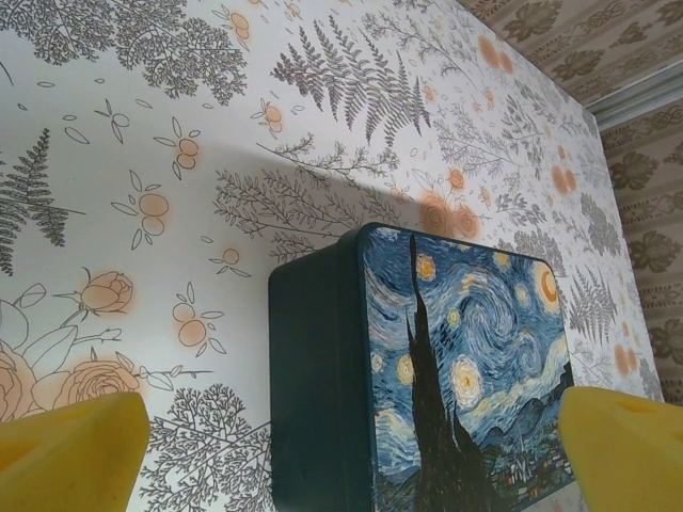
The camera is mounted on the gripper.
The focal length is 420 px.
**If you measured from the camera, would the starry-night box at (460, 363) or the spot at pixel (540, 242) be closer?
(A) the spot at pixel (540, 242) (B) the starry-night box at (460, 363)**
(B)

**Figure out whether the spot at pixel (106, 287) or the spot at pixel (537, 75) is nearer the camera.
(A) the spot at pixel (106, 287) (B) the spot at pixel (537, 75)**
(A)

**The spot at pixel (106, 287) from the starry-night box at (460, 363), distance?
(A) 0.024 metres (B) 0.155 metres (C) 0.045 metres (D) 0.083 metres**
(B)

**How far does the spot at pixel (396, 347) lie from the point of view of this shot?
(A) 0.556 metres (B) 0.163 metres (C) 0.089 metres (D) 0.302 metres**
(B)

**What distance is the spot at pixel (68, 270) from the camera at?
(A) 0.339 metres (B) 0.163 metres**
(B)

